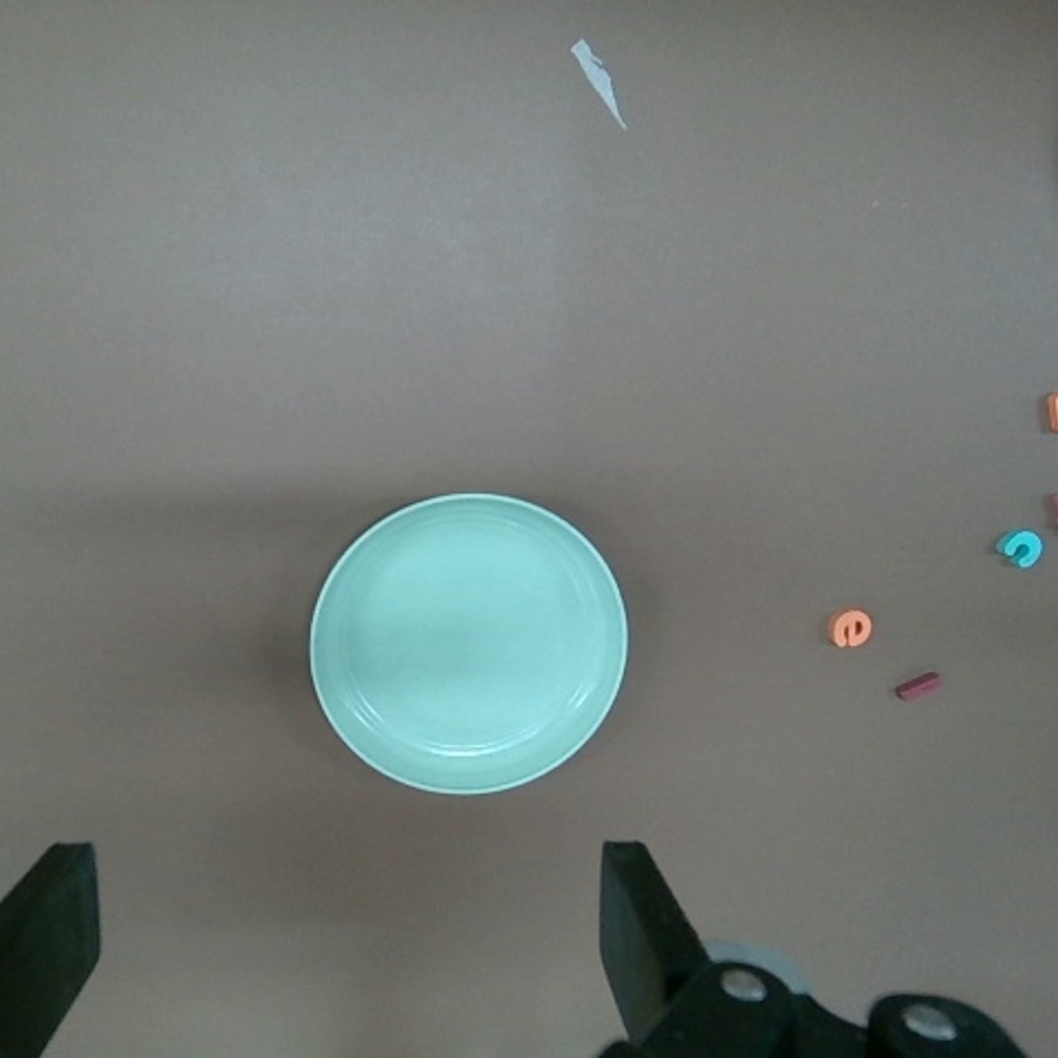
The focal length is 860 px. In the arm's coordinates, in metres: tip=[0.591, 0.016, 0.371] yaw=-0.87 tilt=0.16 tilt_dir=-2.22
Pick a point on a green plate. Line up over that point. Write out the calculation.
Green plate: pixel (470, 633)
Spot straight below the gripper: (366, 489)
Gap right in the image ≈ 0.064 m
Gap up in the image ≈ -0.095 m
Image right, in the arm's axes = (cos(yaw), sin(yaw)) = (cos(-0.87), sin(-0.87)) = (0.645, -0.764)
Image up, in the arm's axes = (-sin(yaw), cos(yaw)) = (0.764, 0.645)
Move = gap right · image right + gap up · image up = 0.064 · (0.645, -0.764) + (-0.095) · (0.764, 0.645) = (-0.031, -0.110) m
New position = tip + move = (0.591, 0.016) + (-0.031, -0.110) = (0.560, -0.094) m
Length of the move = √((-0.031)² + (-0.110)²) = 0.114 m
Lined up already (within 0.02 m)? 0.114 ≥ 0.02, so no
